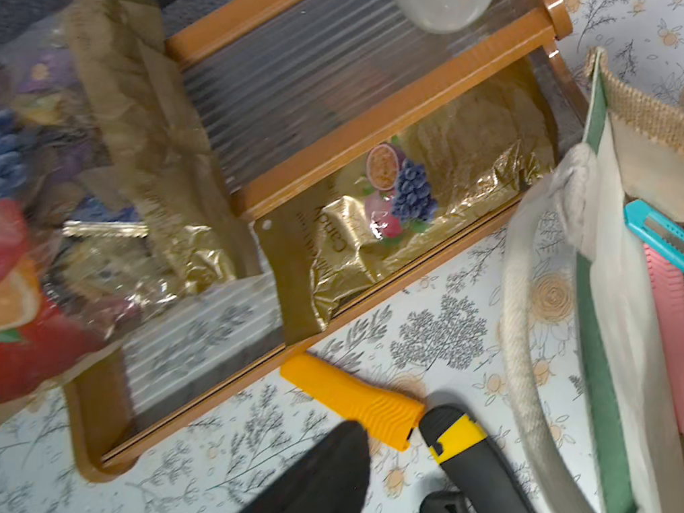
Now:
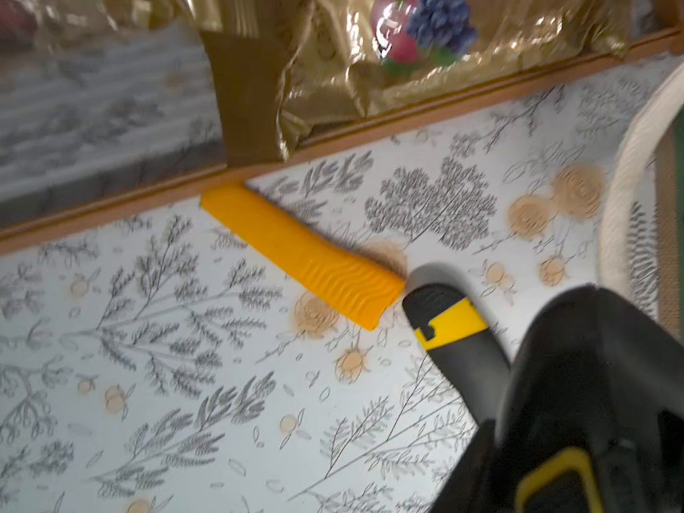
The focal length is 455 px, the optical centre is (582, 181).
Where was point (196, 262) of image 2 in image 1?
[282, 418]
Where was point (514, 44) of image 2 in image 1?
[465, 202]
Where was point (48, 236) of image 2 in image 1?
[192, 417]
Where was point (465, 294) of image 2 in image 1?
[465, 410]
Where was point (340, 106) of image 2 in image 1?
[356, 280]
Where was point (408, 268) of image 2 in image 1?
[427, 393]
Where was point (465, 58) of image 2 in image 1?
[433, 222]
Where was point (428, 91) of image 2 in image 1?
[415, 251]
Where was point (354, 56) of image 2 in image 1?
[358, 243]
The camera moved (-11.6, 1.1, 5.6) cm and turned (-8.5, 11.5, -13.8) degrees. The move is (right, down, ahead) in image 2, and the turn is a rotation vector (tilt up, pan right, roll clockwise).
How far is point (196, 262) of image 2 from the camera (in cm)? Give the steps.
Match in image 1: (282, 418)
Lens distortion: small, but non-square pixels can throw off triangulation
Estimated depth ≈ 28.8 cm
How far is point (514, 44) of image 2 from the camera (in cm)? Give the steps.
Match in image 1: (465, 202)
Lens distortion: small, but non-square pixels can throw off triangulation
Estimated depth ≈ 27.9 cm
